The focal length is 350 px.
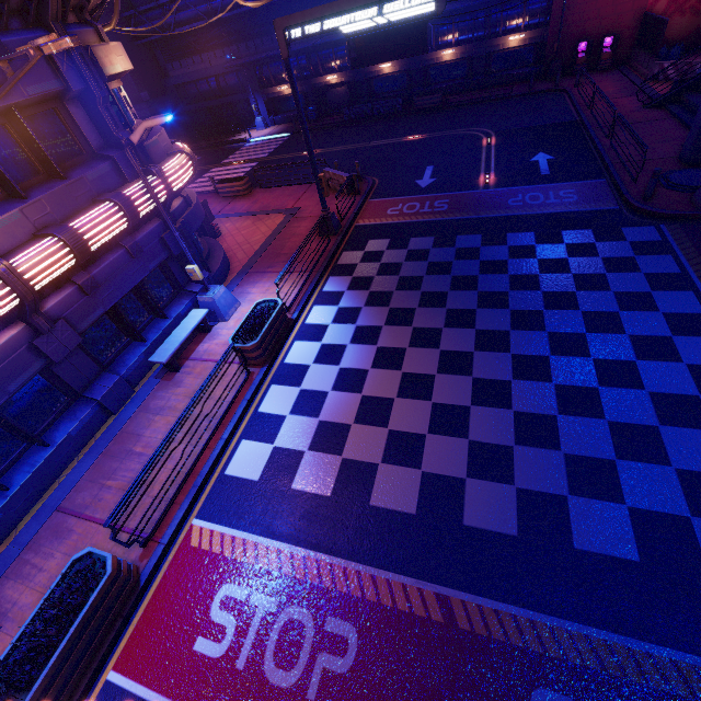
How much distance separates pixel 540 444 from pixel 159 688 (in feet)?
26.9

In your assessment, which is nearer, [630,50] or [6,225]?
[6,225]

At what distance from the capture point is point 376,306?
38.8 ft

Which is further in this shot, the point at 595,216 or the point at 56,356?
the point at 595,216

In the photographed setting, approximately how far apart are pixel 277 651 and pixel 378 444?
13.5 ft

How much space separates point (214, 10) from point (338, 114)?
41.4ft

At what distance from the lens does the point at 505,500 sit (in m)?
6.77

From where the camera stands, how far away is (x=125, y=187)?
33.0 feet

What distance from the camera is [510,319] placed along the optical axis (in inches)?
399

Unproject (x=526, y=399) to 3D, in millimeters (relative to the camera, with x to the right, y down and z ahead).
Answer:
(4118, 1142, 8211)

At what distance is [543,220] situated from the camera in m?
13.5

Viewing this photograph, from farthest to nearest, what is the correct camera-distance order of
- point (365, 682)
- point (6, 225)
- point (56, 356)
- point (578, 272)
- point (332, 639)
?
point (578, 272) > point (56, 356) > point (6, 225) > point (332, 639) > point (365, 682)

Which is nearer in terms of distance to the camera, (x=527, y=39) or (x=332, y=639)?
(x=332, y=639)

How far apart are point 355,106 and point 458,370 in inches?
1194

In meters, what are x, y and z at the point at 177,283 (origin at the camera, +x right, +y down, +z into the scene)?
(-6.41, -2.50, 13.02)

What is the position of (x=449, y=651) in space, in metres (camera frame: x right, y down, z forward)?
(1.53, 4.64, 5.41)

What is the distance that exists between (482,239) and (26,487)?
15745 millimetres

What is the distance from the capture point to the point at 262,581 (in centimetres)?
662

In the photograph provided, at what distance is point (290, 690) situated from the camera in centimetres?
546

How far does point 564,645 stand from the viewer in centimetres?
520

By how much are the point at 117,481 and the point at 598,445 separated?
11.0 meters

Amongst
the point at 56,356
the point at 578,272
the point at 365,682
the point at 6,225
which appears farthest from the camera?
the point at 578,272

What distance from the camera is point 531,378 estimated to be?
859 centimetres
